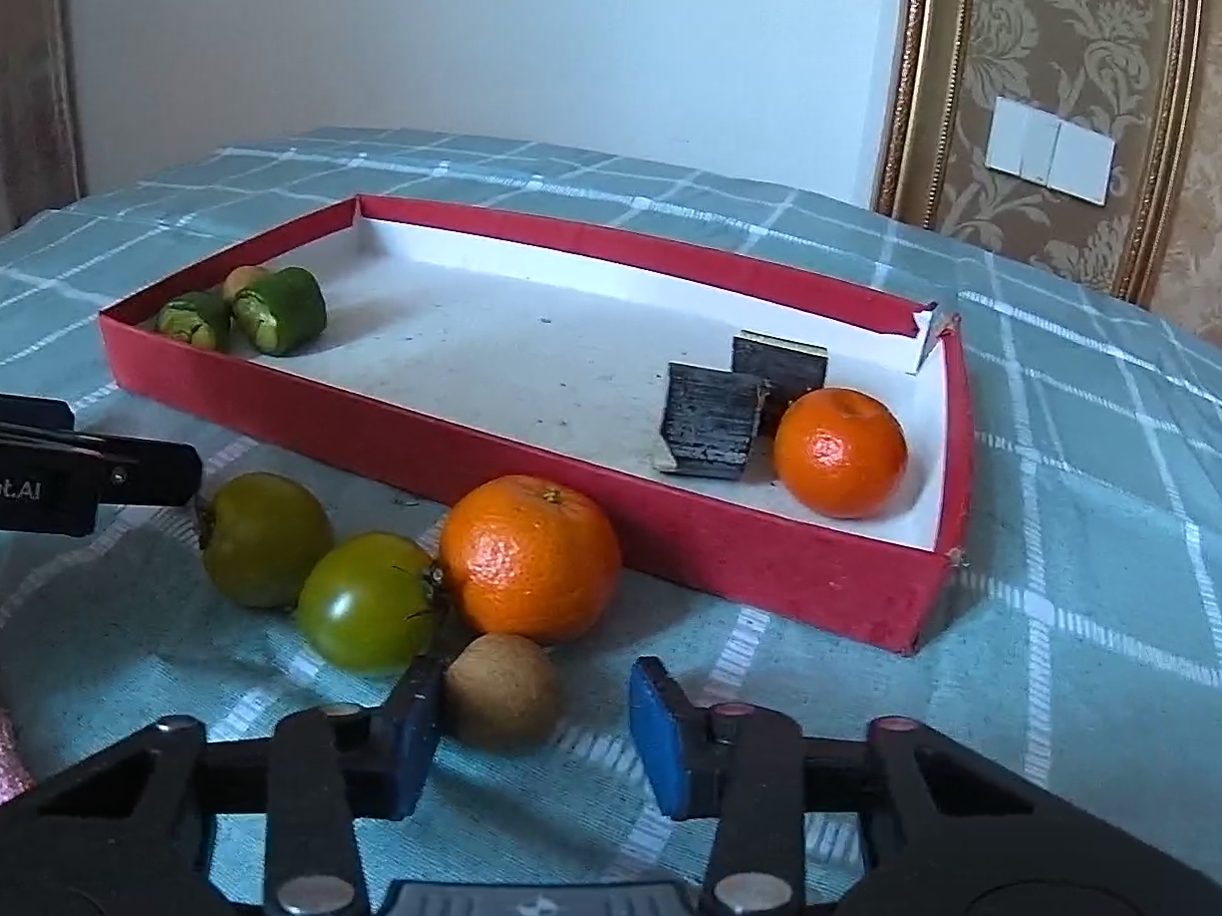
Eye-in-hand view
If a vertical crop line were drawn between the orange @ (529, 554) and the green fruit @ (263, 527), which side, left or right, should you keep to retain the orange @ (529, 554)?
right
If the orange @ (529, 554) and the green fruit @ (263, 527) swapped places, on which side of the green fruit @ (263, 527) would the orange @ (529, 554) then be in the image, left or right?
left
